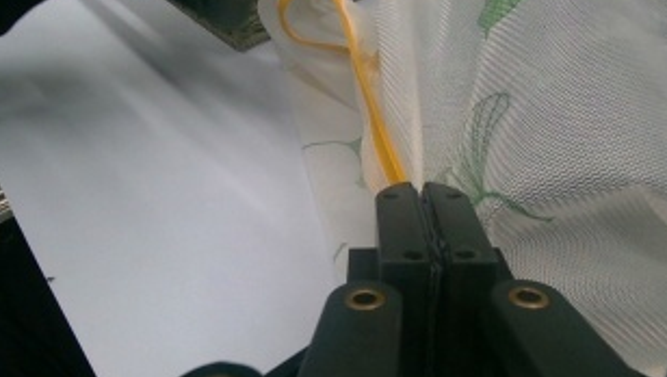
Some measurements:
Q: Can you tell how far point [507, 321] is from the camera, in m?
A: 0.064 m
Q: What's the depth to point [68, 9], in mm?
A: 434 mm
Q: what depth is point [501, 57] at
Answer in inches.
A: 6.4 in
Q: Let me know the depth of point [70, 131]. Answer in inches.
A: 12.5 in
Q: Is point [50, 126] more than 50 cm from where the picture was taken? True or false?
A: False
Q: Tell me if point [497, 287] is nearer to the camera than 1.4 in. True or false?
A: False
